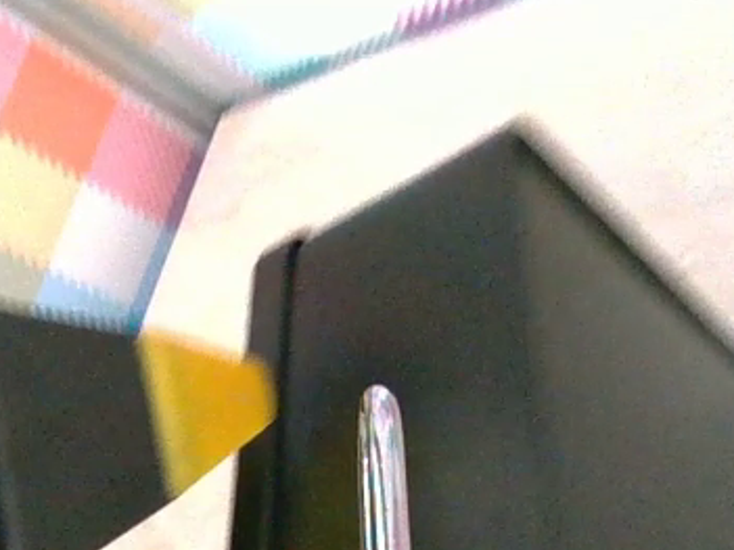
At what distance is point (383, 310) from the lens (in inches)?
7.81

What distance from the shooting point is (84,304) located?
71.7 cm

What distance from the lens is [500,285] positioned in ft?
0.58

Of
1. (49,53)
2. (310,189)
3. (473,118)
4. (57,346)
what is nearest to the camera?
(57,346)

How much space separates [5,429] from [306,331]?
0.278 feet

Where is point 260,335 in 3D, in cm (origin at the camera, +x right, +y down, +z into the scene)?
(-3.0, 1.7, 22.7)

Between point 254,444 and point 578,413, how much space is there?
8.2 centimetres

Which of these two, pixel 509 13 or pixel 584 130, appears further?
pixel 509 13

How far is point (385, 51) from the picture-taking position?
603 mm

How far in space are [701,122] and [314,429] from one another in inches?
10.59

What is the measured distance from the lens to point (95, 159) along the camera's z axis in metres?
0.73

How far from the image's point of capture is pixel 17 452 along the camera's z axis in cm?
15.2

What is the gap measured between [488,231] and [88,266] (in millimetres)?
601

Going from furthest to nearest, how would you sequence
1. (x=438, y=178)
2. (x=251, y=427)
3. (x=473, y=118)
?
(x=473, y=118) → (x=438, y=178) → (x=251, y=427)

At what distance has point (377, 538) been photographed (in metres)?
0.10

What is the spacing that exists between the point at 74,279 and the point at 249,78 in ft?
0.77

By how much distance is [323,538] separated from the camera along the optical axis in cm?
17.5

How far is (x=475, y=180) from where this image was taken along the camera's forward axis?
19.8 cm

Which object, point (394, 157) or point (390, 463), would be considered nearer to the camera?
point (390, 463)

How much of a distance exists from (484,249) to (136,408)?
82 millimetres

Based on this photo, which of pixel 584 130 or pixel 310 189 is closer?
pixel 584 130

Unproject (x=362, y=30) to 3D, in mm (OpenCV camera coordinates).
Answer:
(-4, -179, 628)

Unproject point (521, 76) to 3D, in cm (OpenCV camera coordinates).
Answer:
(8.6, -11.0, 48.4)
